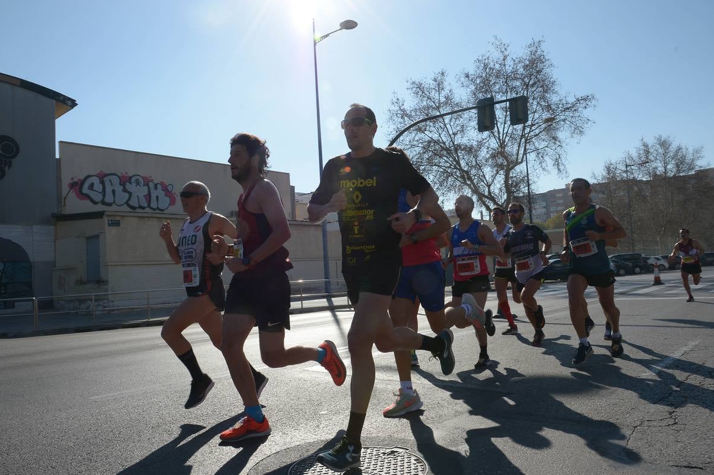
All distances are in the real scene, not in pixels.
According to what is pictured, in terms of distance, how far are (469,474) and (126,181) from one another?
29.0 metres

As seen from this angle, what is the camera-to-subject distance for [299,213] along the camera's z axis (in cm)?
4927

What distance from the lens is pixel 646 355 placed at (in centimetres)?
623

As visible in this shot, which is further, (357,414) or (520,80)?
(520,80)

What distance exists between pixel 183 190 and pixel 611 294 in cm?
456

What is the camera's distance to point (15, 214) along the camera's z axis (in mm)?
24239

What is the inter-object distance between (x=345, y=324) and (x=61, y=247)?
17.3 metres

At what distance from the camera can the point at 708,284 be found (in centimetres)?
2112

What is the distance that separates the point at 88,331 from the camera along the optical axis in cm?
1463

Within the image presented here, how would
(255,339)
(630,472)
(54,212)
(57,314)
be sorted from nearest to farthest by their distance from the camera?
(630,472) < (255,339) < (57,314) < (54,212)

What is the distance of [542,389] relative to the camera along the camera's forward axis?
477cm

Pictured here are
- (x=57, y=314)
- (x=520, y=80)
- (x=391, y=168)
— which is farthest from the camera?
(x=520, y=80)

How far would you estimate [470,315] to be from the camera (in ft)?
16.3

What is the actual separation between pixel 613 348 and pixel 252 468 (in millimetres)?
4561

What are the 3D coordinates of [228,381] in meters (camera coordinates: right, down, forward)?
(-1.25, 1.40, 5.65)

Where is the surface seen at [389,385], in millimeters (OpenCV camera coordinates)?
(287, 1302, 5118)

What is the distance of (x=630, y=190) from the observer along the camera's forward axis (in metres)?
77.0

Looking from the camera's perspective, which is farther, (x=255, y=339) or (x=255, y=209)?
(x=255, y=339)

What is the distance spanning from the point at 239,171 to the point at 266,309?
967 mm

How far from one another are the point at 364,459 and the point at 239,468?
681 millimetres

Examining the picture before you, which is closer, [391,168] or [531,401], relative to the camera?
[391,168]

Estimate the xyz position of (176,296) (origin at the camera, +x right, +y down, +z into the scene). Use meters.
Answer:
(-7.10, 2.32, 22.84)

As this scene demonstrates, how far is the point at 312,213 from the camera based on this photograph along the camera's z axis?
361cm
